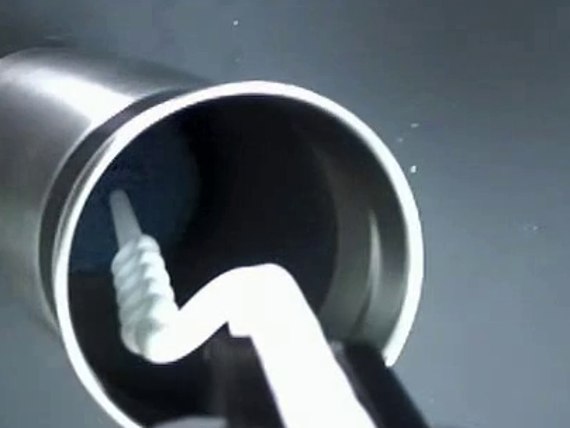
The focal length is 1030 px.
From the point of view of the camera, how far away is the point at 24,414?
448mm

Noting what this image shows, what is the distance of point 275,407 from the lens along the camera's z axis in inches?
5.61

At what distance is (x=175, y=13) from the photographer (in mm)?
444

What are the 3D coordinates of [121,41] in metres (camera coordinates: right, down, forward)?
(-0.069, -0.073, 0.437)

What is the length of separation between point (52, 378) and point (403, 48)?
0.217 metres

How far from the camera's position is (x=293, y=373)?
0.155m

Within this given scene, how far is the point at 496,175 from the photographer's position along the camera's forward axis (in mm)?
520

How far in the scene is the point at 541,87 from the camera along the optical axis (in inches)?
20.50

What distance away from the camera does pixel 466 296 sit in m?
0.526

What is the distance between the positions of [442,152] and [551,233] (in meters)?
0.075

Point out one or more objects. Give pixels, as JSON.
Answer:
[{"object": "flask", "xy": [37, 154]}]

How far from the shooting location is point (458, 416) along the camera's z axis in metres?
0.538

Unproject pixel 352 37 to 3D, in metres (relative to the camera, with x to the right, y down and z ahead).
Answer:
(0.028, -0.078, 0.478)
